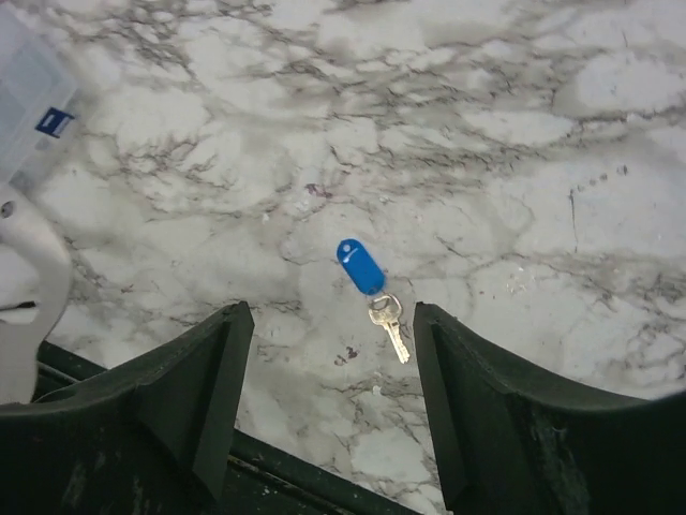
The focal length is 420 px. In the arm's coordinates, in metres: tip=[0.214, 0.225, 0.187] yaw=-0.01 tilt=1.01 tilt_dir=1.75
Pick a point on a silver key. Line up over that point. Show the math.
Silver key: pixel (384, 308)
Where the gripper would land: (407, 310)
Gap right in the picture ~ -0.018 m
Gap up in the picture ~ 0.002 m
Picture right, in the arm's axes = (cos(yaw), sin(yaw)) = (cos(-0.01), sin(-0.01)) = (1.000, -0.010)
Picture up, in the arm's axes = (-sin(yaw), cos(yaw)) = (0.010, 1.000)
Move = gap right * picture right + gap up * picture up = -0.018 * (1.000, -0.010) + 0.002 * (0.010, 1.000) = (-0.018, 0.002) m
Target = tip + move = (0.214, 0.225) + (-0.018, 0.002) = (0.196, 0.227) m
Length of the move = sqrt((-0.018)**2 + 0.002**2) = 0.018 m
Lined up before moving (within 0.02 m)? 0.018 < 0.02, so yes
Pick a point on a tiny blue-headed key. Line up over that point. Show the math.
Tiny blue-headed key: pixel (354, 256)
Where the gripper would land: (407, 310)
Gap right in the picture ~ -0.039 m
Gap up in the picture ~ 0.042 m
Picture right, in the arm's axes = (cos(yaw), sin(yaw)) = (cos(-0.01), sin(-0.01)) = (1.000, -0.010)
Picture up, in the arm's axes = (-sin(yaw), cos(yaw)) = (0.010, 1.000)
Move = gap right * picture right + gap up * picture up = -0.039 * (1.000, -0.010) + 0.042 * (0.010, 1.000) = (-0.039, 0.042) m
Target = tip + move = (0.214, 0.225) + (-0.039, 0.042) = (0.175, 0.267) m
Length of the move = sqrt((-0.039)**2 + 0.042**2) = 0.057 m
Lined up before moving (within 0.02 m)? 0.057 >= 0.02, so no
